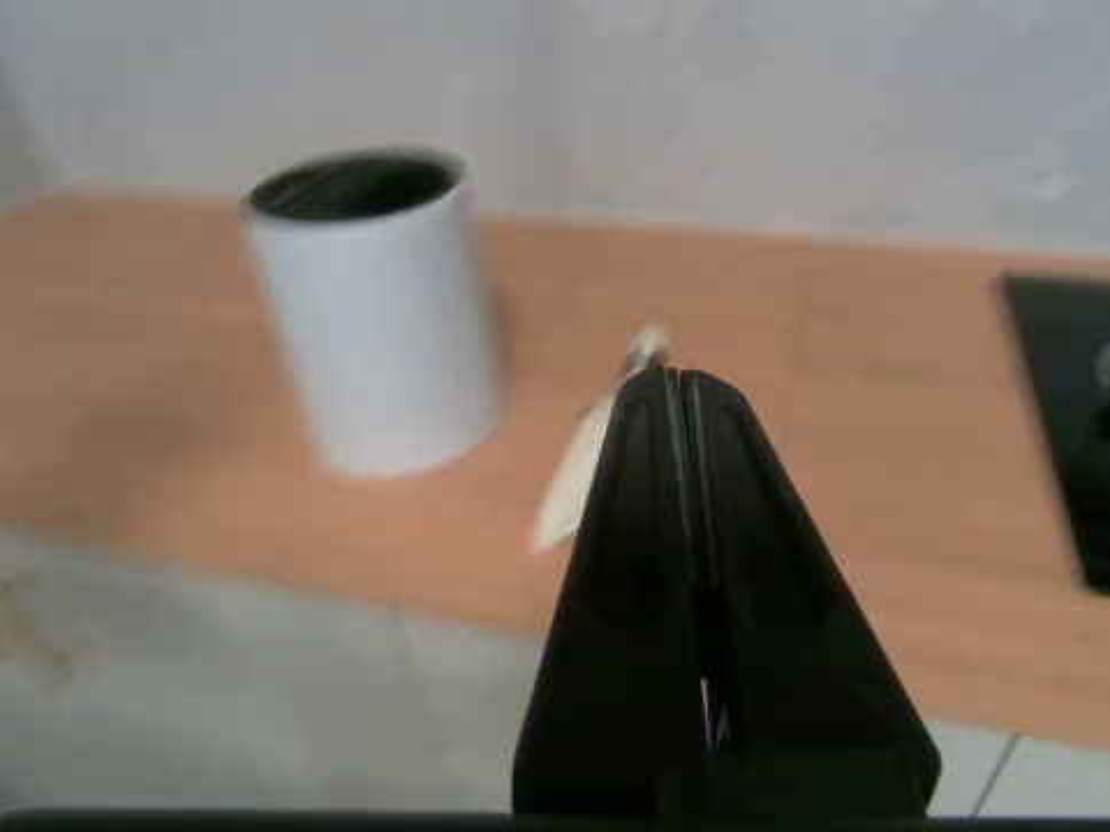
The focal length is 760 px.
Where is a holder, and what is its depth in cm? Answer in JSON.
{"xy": [375, 308], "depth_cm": 45.7}
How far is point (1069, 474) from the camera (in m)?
0.500
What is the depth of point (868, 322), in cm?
66.7
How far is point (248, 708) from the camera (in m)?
0.650
